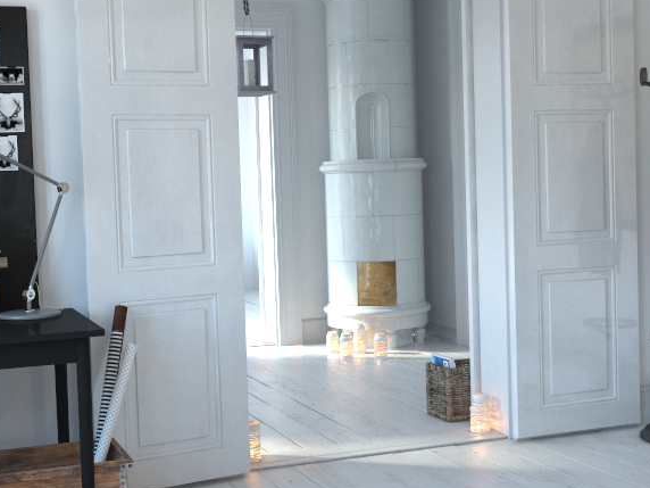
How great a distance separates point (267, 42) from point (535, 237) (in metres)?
1.93

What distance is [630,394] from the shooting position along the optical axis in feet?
16.0

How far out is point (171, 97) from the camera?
3900 mm

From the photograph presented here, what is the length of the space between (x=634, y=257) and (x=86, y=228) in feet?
8.49

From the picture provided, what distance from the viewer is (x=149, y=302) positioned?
12.7ft

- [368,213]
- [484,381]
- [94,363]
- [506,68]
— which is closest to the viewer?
[94,363]

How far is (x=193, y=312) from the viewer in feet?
13.1

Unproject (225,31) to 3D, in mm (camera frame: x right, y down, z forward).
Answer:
(-399, -854, 4016)

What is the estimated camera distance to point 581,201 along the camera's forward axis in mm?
4723

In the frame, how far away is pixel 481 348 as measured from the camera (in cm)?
494

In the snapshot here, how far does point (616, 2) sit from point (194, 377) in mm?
2579

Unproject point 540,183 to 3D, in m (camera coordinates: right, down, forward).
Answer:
(0.96, -0.27, 4.64)

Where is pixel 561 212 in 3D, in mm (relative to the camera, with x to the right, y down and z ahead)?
(1065, -145, 4683)

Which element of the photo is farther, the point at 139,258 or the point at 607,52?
the point at 607,52

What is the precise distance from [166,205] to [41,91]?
0.65 m

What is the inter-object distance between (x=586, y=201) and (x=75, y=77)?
2.38m

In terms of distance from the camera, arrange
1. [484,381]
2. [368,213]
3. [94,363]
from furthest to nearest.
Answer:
[368,213], [484,381], [94,363]

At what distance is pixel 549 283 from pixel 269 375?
7.27 feet

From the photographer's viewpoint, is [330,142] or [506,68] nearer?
[506,68]

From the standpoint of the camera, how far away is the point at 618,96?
15.7ft

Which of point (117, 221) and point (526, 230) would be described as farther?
point (526, 230)

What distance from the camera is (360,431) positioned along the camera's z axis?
16.1 ft

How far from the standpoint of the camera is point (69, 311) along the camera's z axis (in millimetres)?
3675
